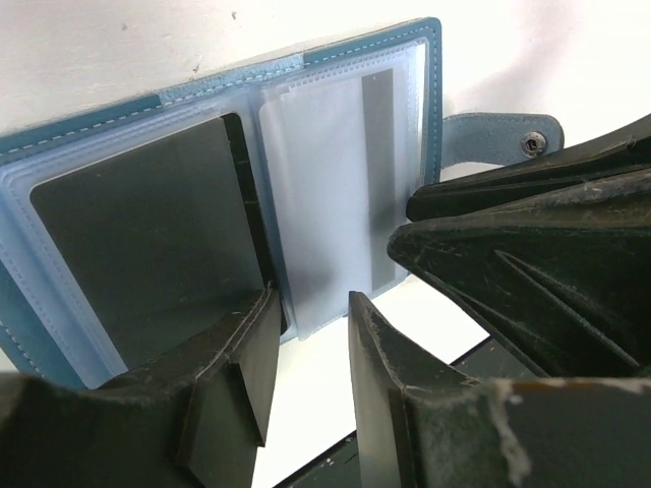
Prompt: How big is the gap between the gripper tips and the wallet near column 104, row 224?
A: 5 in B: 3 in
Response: B

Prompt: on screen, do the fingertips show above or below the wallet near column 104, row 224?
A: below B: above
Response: A

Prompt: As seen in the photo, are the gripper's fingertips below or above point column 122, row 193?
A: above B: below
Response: B

